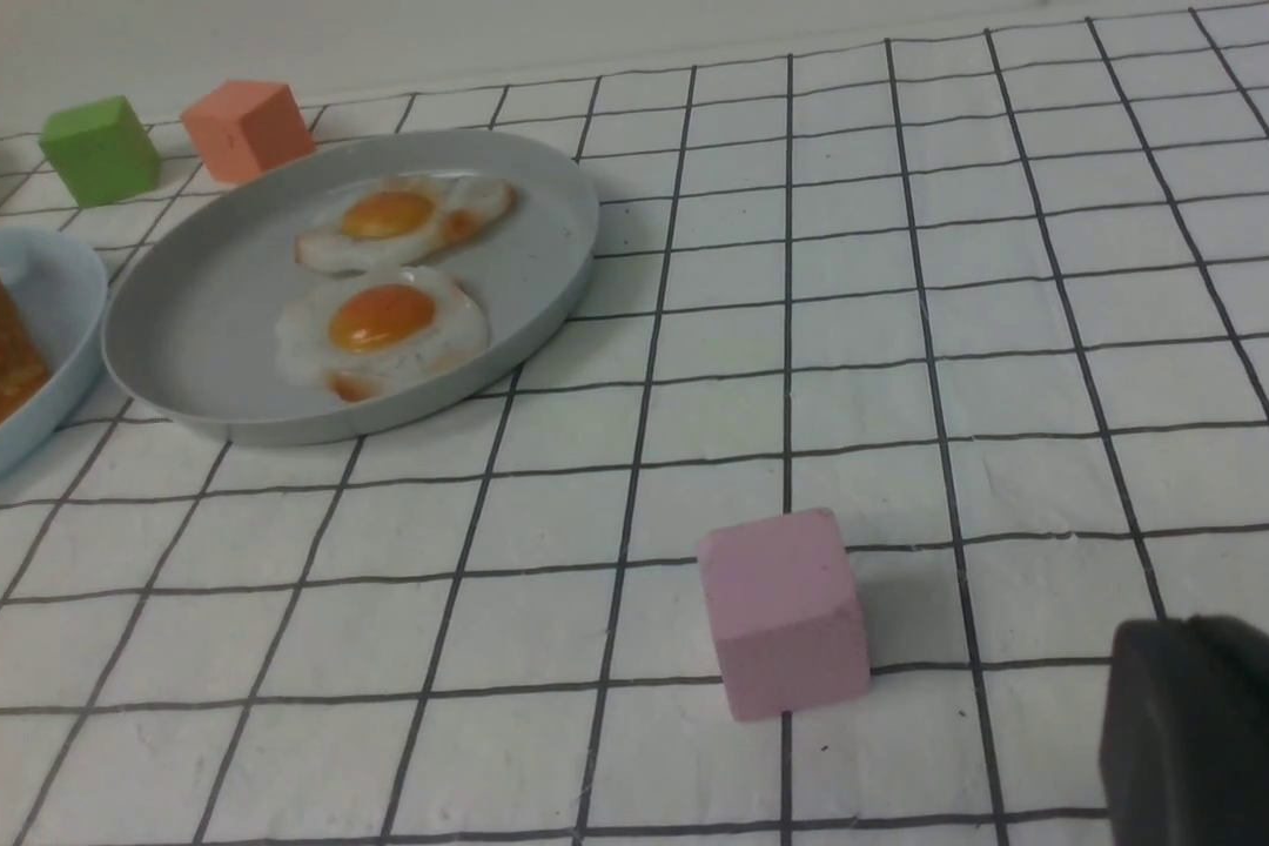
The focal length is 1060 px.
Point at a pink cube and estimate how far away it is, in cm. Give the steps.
Location: (785, 610)
Edges: (762, 520), (806, 707)
Apparent size = sqrt((806 - 762)**2 + (707 - 520)**2) = 192 px
Real size ~ 4.7 cm
Distance = focal length * real size / apparent size = 1060 * 4.7 / 192 = 25.9 cm
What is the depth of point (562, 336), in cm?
38.5
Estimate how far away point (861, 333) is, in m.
0.37
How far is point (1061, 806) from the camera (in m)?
0.24
